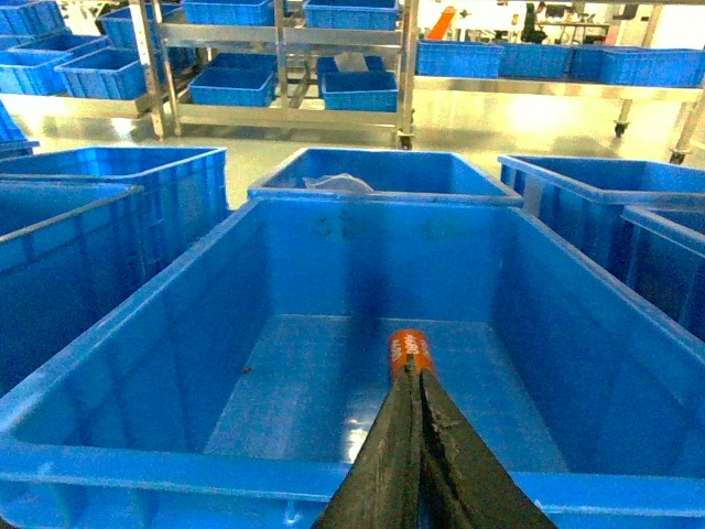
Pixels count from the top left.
nearer the camera, the point at (137, 159) or the point at (136, 270): The point at (136, 270)
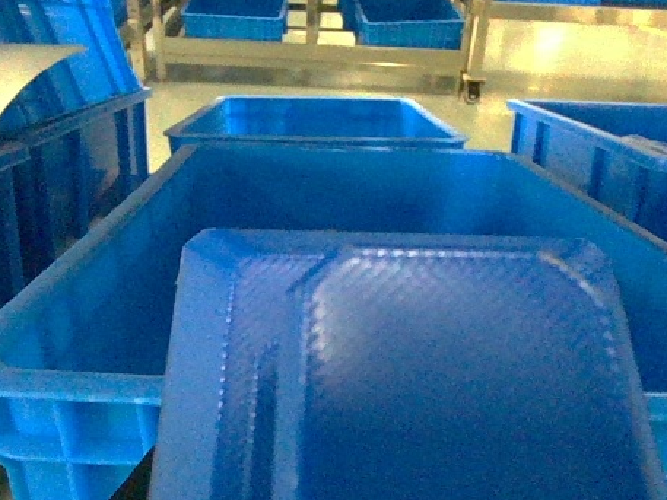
nearer the camera, the point at (121, 389) or the point at (534, 145): The point at (121, 389)
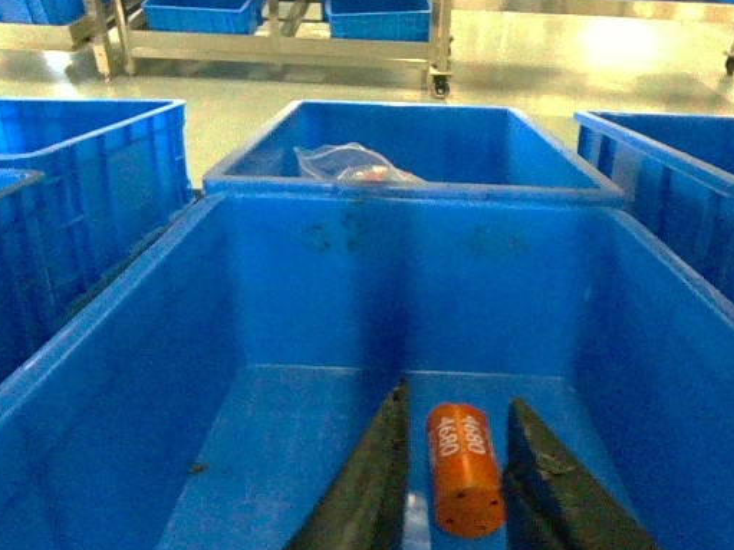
nearer the camera, the point at (427, 517) or the point at (698, 203): The point at (427, 517)
